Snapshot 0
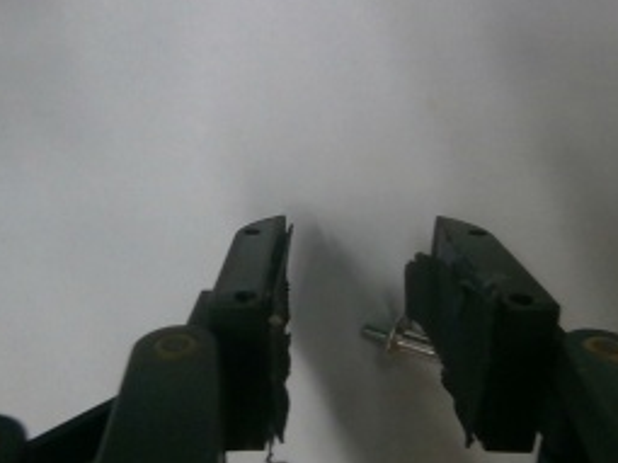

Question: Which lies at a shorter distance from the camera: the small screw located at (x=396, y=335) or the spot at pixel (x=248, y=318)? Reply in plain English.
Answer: The spot at pixel (x=248, y=318) is closer to the camera.

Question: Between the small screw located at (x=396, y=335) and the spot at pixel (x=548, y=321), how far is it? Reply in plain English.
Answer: About 50 mm.

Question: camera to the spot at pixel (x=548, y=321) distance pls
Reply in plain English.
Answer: Roughly 66 mm from the viewpoint.

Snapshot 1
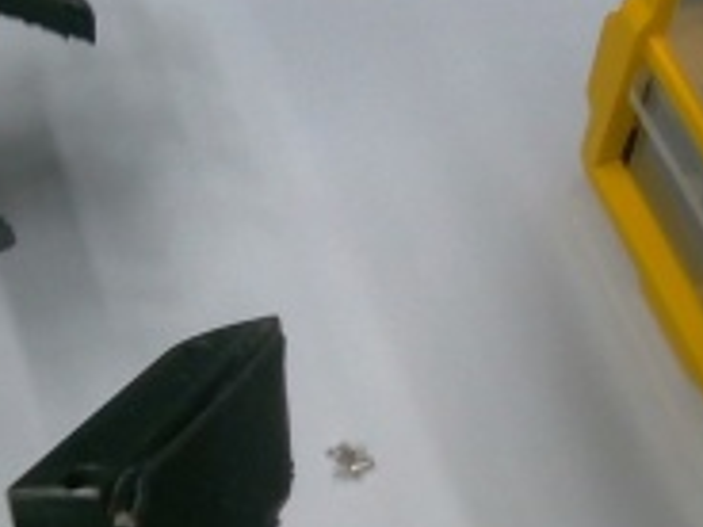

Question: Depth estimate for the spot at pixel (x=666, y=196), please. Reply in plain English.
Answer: Close to 364 mm.

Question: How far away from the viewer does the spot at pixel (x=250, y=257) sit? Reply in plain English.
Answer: Roughly 429 mm from the viewpoint.

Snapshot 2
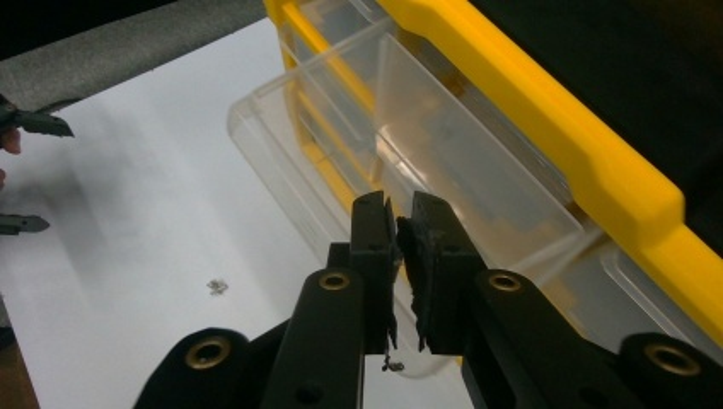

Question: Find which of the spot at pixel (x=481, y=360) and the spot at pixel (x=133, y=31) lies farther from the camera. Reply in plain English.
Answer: Looks like the spot at pixel (x=133, y=31).

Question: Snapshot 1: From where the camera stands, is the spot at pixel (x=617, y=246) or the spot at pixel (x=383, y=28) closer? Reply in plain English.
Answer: The spot at pixel (x=617, y=246), it seems.

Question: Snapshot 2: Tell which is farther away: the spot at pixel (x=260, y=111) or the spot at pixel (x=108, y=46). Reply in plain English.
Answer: Farther: the spot at pixel (x=108, y=46)

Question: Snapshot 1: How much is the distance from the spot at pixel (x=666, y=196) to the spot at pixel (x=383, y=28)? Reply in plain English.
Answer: ~196 mm

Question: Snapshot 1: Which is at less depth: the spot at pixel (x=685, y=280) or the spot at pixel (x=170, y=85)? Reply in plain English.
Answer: I'd say the spot at pixel (x=685, y=280).

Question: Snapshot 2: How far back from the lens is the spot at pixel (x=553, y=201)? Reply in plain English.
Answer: The spot at pixel (x=553, y=201) sits about 136 mm away.

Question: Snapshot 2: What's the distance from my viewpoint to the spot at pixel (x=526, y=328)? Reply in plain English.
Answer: Estimated at 58 mm.

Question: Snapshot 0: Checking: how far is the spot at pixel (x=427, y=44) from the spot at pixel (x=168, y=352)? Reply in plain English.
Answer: About 86 mm, straight-line.

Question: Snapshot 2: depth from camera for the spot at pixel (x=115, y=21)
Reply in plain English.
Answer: It's about 1324 mm away.

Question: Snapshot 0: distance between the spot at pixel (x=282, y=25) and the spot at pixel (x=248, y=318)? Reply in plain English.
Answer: It comes to 75 mm.

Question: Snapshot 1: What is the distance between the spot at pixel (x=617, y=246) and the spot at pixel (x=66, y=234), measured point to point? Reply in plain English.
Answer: The distance is about 272 mm.

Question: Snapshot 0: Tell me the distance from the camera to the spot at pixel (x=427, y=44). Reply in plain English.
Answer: Somewhere near 115 mm.

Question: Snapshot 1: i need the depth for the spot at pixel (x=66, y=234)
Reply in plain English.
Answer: Roughly 442 mm.

